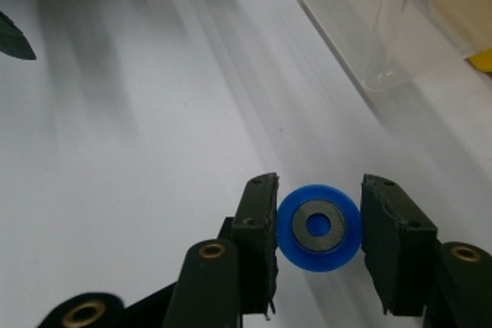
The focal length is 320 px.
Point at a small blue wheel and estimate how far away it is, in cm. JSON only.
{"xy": [344, 246], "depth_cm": 8.4}
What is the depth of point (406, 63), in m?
0.14
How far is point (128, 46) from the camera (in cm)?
19.6
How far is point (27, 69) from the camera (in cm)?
19.1
